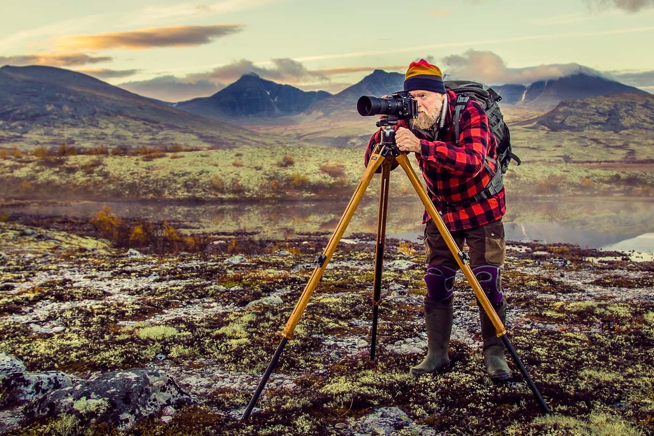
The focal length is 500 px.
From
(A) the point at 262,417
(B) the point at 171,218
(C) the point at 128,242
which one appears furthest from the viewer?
(B) the point at 171,218

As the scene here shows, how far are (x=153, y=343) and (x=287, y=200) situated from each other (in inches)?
1539

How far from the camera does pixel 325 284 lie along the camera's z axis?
40.9ft

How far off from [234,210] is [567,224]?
79.4 ft

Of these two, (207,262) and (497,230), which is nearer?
(497,230)

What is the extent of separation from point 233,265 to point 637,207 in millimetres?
35223

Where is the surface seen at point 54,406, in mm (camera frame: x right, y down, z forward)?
(-3041, 2079, 5669)

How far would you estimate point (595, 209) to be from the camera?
38408mm

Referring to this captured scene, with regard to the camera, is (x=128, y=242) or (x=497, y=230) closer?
(x=497, y=230)

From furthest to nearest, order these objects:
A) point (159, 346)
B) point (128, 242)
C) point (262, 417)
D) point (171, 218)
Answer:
point (171, 218) > point (128, 242) > point (159, 346) > point (262, 417)

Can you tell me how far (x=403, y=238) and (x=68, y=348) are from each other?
65.0 ft

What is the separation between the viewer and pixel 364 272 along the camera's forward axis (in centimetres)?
1426

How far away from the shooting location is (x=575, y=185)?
53.1m

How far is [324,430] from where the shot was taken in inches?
205

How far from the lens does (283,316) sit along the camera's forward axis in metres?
9.50

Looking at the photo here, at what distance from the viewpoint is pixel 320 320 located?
928 cm

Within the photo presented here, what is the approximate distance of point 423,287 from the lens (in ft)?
38.9

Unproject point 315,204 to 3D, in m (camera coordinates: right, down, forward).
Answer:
(-1.05, -1.29, 44.44)

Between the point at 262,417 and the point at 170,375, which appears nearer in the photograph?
the point at 262,417

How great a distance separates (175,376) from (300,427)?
2.33m

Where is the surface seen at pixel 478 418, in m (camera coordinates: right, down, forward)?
(1.54, 2.02, 5.28)

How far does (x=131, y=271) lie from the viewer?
13.9 metres

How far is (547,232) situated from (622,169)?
183ft
